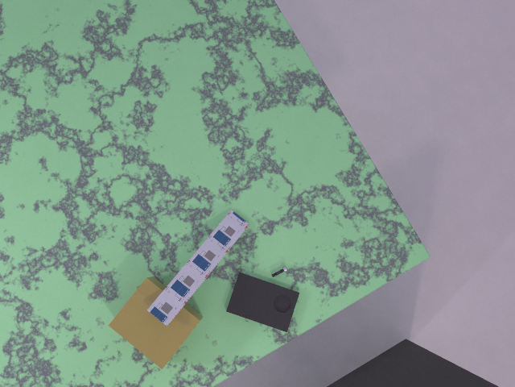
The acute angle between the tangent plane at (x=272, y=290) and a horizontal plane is 0°.
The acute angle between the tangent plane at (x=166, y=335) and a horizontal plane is 0°.
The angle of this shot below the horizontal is 83°.
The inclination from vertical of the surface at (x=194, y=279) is 70°.
